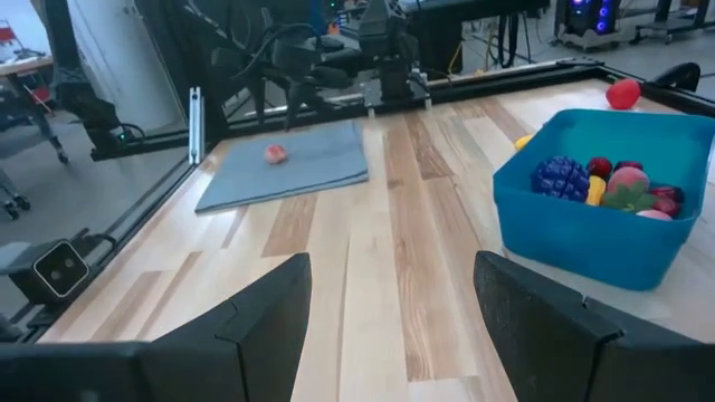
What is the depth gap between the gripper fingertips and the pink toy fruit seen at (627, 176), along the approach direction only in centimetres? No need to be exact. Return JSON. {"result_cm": 21}
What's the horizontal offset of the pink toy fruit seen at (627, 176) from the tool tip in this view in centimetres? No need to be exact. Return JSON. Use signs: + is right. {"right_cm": 23}
